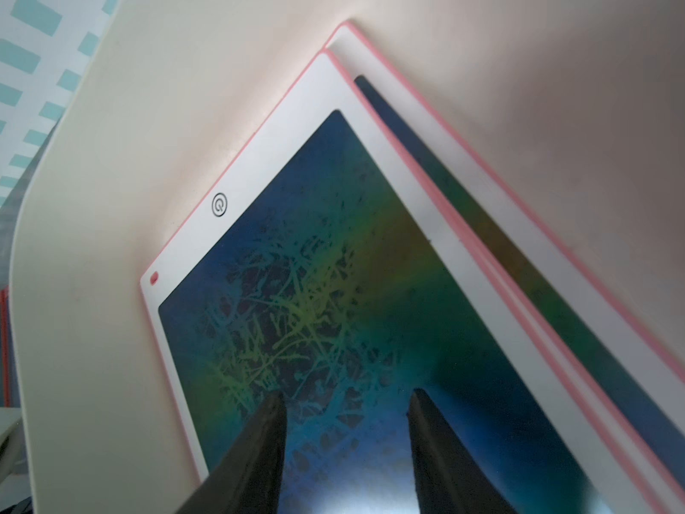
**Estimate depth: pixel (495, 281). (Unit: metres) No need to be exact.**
0.10 metres.

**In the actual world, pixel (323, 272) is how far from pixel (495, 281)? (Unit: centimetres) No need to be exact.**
7 centimetres.

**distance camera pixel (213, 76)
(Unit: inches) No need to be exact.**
6 inches.

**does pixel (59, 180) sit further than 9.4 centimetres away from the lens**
Yep.

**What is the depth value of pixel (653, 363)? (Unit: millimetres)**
88 millimetres.

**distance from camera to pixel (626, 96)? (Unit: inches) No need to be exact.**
4 inches.

